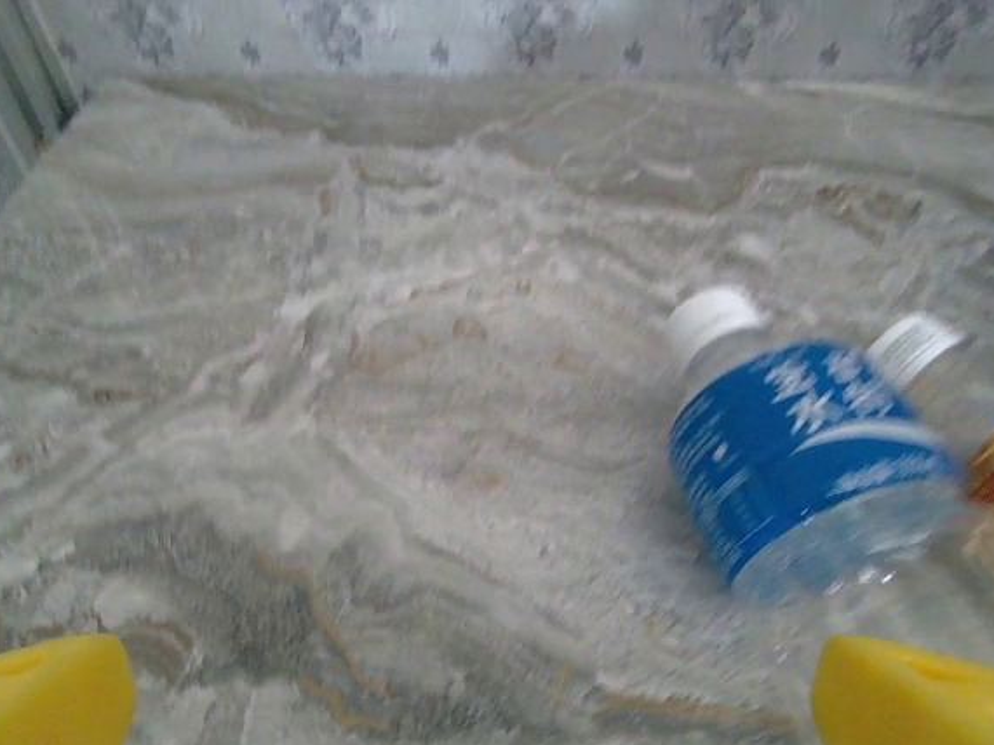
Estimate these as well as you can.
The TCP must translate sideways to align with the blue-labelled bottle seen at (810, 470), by 3.2 inches to the right.
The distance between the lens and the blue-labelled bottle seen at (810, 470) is 6.4 inches.
